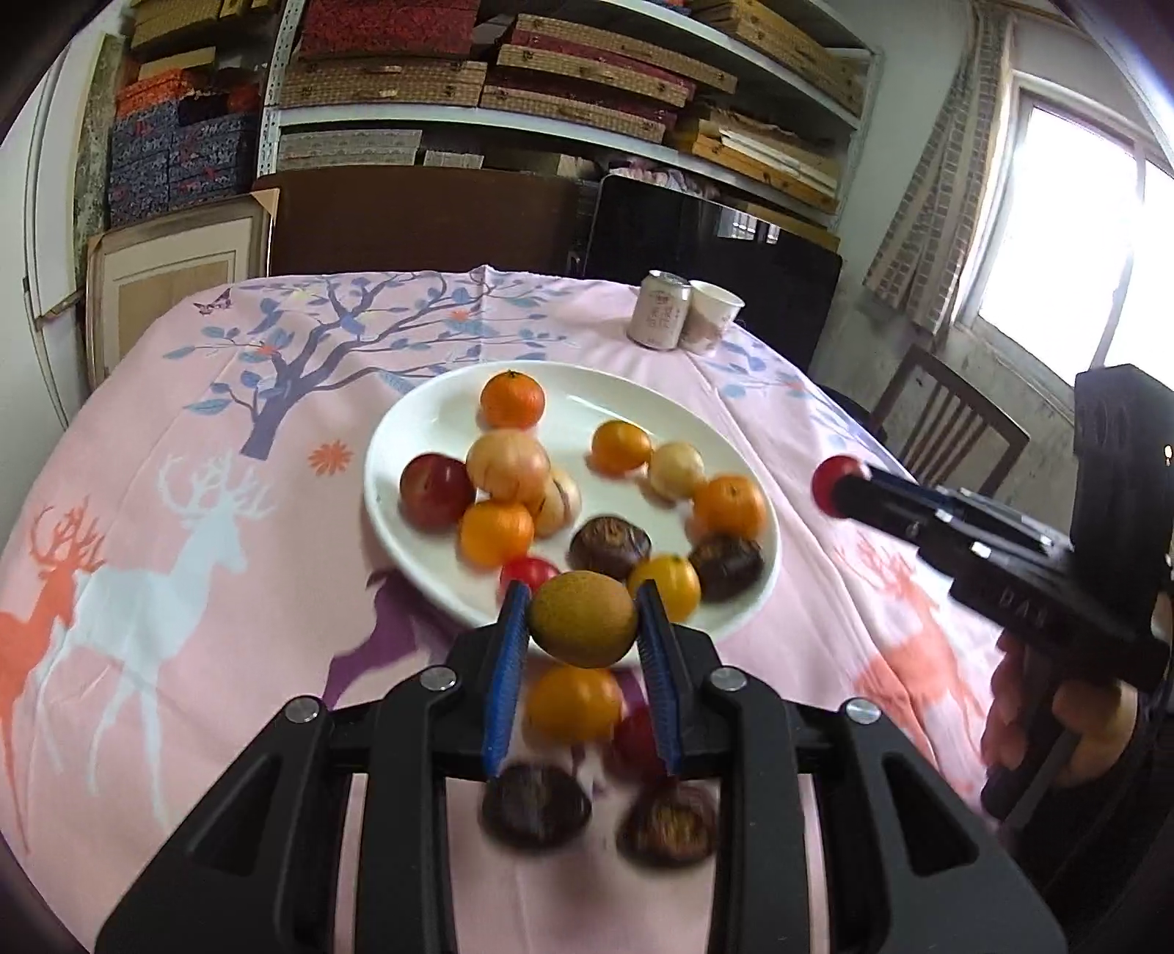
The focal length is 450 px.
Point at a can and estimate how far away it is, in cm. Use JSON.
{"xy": [662, 303], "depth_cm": 49.9}
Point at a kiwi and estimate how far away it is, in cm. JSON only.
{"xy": [580, 617], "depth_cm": 11.1}
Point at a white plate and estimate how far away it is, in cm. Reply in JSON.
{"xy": [438, 415], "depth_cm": 29.6}
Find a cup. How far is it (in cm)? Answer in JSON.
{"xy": [715, 306], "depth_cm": 50.7}
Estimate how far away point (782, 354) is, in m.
1.48
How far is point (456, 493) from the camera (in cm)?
22.2
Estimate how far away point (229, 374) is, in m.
0.31
